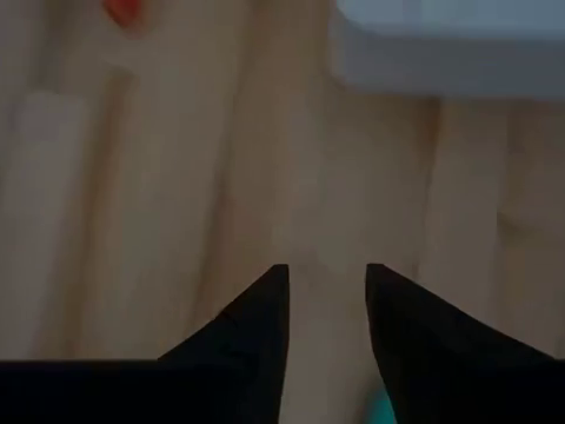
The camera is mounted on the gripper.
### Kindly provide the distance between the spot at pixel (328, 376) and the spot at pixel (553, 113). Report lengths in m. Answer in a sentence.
In the real scene, the spot at pixel (328, 376) and the spot at pixel (553, 113) are separated by 0.232 m, point to point.

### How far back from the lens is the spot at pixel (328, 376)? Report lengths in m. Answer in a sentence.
Along the camera's viewing axis, the spot at pixel (328, 376) is 0.237 m out.

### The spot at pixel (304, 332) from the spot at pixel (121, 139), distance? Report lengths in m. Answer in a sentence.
The spot at pixel (304, 332) and the spot at pixel (121, 139) are 0.171 m apart.

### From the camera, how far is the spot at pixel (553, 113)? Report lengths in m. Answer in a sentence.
The distance from the camera to the spot at pixel (553, 113) comes out to 0.254 m.

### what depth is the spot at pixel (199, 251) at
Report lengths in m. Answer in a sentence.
The depth at the spot at pixel (199, 251) is 0.244 m.

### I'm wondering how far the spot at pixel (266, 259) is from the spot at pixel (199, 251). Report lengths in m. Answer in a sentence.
Between the spot at pixel (199, 251) and the spot at pixel (266, 259), the distance is 0.043 m.

